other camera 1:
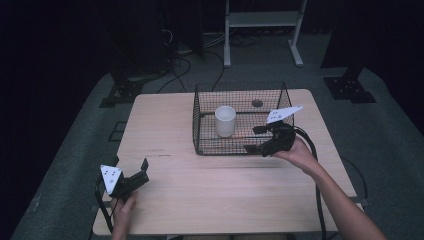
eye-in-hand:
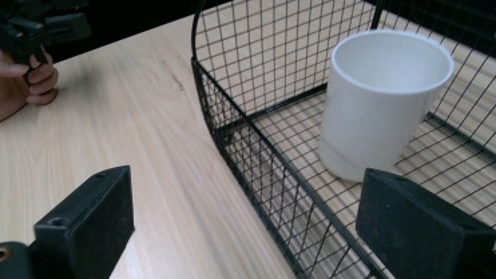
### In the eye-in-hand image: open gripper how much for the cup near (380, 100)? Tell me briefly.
Just about 0.068 m.

